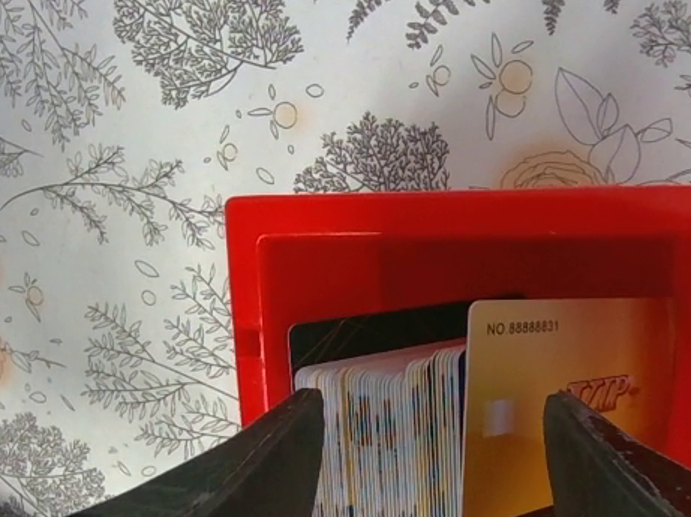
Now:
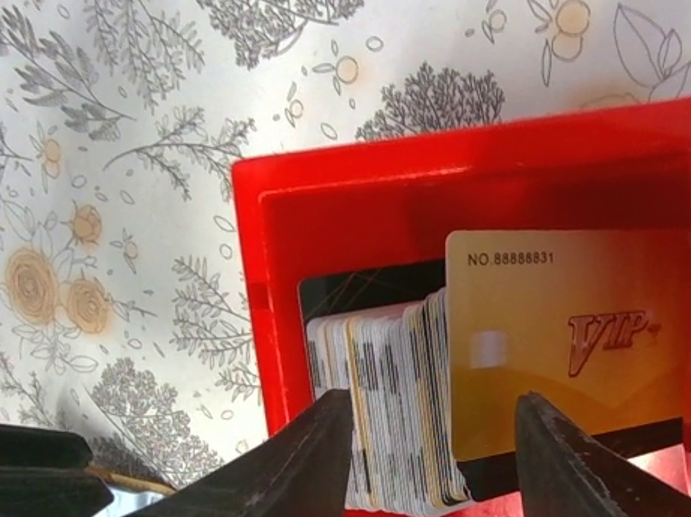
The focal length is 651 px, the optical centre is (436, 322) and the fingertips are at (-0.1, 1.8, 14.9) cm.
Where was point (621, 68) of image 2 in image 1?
[562, 126]
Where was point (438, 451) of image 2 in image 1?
[434, 510]
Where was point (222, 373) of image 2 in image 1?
[143, 427]
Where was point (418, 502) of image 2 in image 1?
out of view
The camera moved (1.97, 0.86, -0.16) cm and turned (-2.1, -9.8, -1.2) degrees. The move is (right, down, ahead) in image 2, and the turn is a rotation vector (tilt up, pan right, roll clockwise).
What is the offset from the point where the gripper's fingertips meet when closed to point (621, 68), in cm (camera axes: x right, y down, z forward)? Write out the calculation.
Match in image 1: (562, 126)
Lens distortion: small
Corrected for the turn = (562, 126) rotated by (2.1, 9.8, 1.2) degrees = (690, 93)
Shift in x = 690 - 621 = 69 px
Pixels from centre = 690 - 436 = 254 px
Depth = (focal length * move right - pixels from centre * move ahead) / shift = (651 * 1.97 - 254 * (-0.16)) / 69 = (1282.47 - (-40.64)) / 69 = 1323.11 / 69 = 19.2 cm
Right of the camera = (x - centre x) * depth / focal length = (621 - 436) * 19.2 / 651 = 5.5 cm
Down from the camera = (y - centre y) * depth / focal length = (68 - 322) * 19.2 / 651 = -7.5 cm
Offset = (right, down, depth) - fingertips = (5.5, -7.5, 19.2) - (-0.1, 1.8, 14.9) = (5.6, -9.3, 4.3) cm
Is that point where the fingertips would close? no
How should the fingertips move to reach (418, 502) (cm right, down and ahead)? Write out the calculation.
Match in image 1: out of view, so can't triangulate
Depth: about 16.6 cm
Right of the camera = (x - centre x) * depth / focal length = (418 - 436) * 16.6 / 651 = -0.5 cm
Down from the camera = (y - centre y) * depth / focal length = (502 - 322) * 16.6 / 651 = 4.6 cm
Offset = (right, down, depth) - fingertips = (-0.5, 4.6, 16.6) - (-0.1, 1.8, 14.9) = (-0.4, 2.8, 1.7) cm
Is that point where the fingertips would close? no
